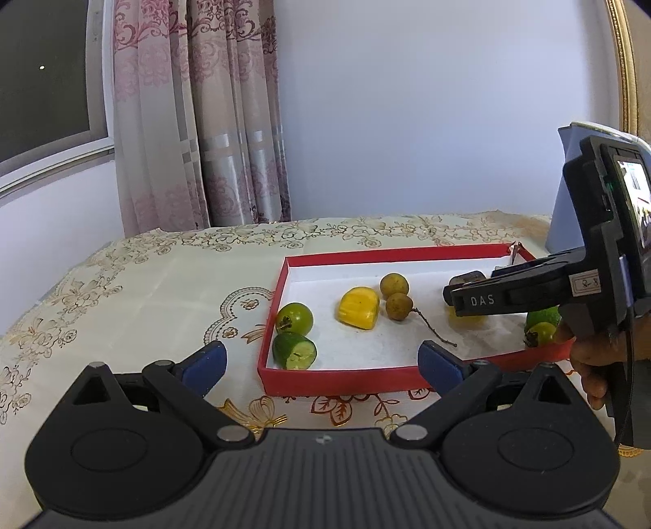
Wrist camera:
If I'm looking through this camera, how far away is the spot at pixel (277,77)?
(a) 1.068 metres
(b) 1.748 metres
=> a
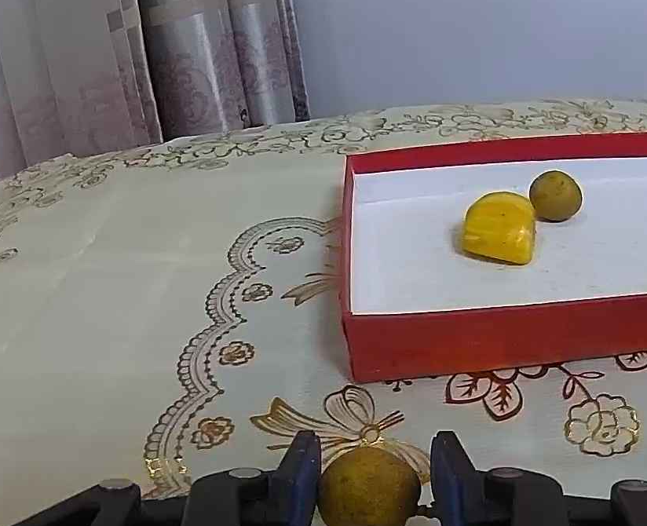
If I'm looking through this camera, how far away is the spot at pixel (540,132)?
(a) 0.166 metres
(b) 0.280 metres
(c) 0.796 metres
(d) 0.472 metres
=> d
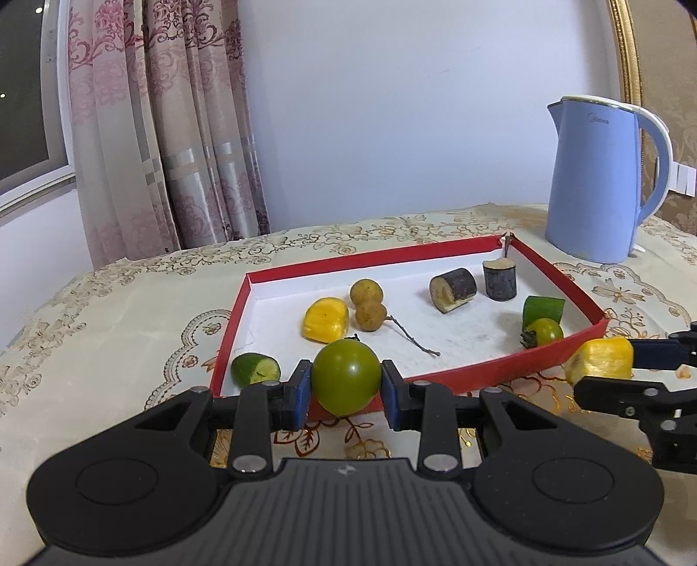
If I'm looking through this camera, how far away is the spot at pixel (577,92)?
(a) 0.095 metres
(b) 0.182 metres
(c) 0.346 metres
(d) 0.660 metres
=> d
